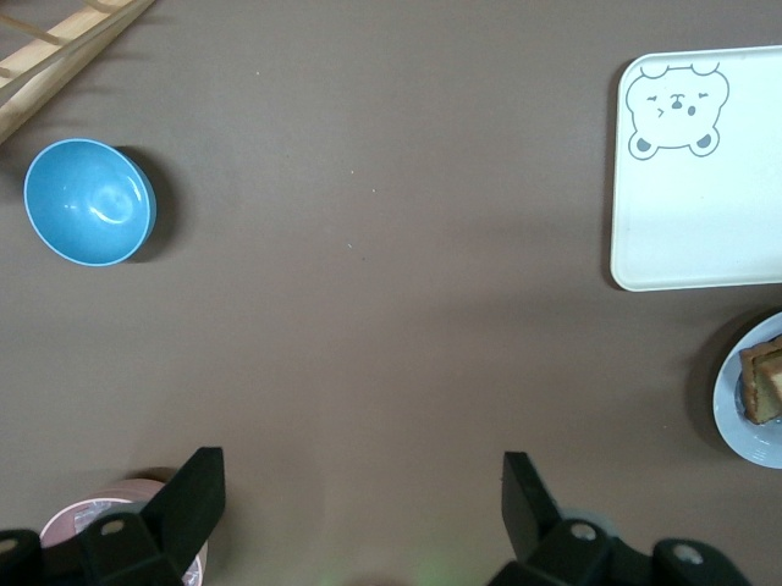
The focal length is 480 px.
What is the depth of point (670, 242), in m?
0.572
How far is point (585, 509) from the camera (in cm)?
65.5
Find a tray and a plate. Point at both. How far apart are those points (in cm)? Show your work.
Tray: at (699, 116), depth ~ 54.0 cm
Plate: at (755, 442), depth ~ 60.7 cm
Difference across the image ~ 41.3 cm
Depth difference = 60.7 - 54.0 = 6.7 cm
Total distance = sqrt(difference across the image**2 + depth difference**2) = sqrt(41.3**2 + 6.7**2) = 41.8 cm
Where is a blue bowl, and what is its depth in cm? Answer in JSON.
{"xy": [91, 206], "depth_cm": 54.8}
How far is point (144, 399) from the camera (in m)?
0.616
